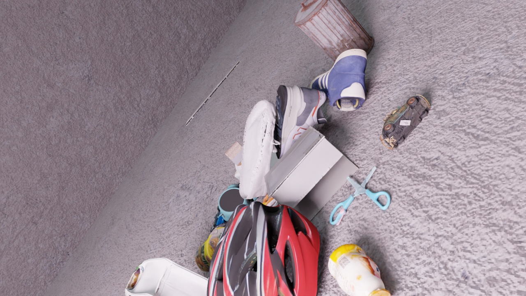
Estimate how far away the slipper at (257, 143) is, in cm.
92.2
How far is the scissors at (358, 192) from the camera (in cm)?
68.5
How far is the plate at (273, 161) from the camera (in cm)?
106.1
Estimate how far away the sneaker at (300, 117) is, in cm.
93.8
